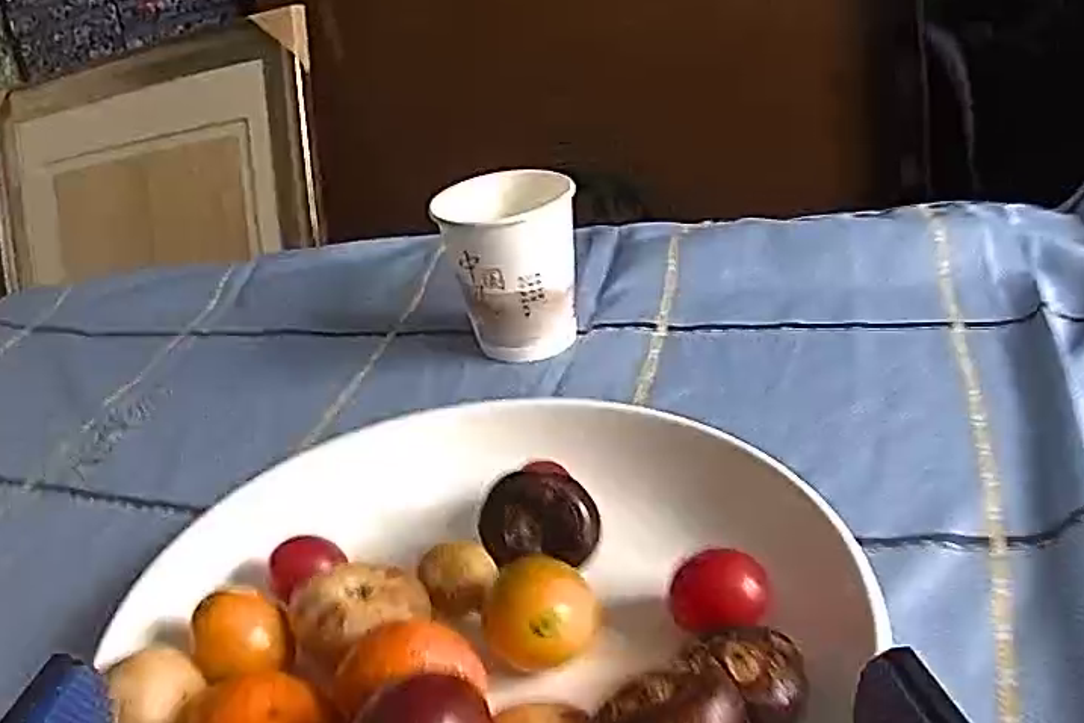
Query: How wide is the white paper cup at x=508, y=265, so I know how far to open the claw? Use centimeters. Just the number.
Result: 6.2
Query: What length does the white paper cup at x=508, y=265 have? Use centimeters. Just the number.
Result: 10.4
